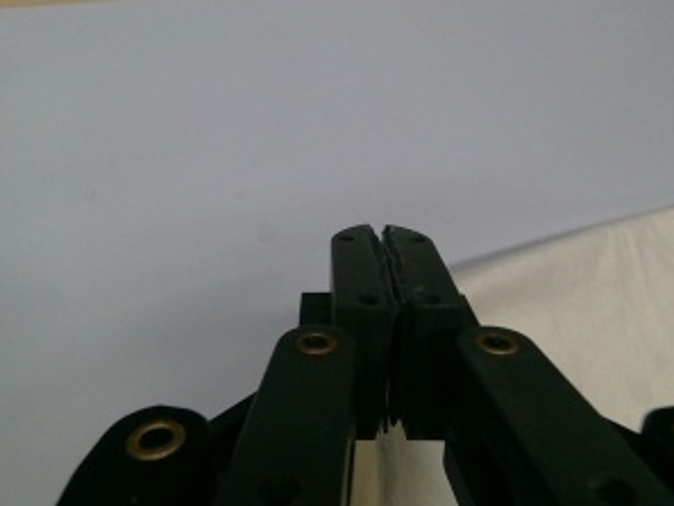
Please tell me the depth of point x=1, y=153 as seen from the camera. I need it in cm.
18.3
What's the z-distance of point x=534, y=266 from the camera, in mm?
199
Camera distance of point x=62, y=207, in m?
0.176
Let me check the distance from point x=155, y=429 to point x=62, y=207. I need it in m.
0.141
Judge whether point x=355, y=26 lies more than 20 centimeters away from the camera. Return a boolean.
True
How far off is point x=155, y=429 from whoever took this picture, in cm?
6.2
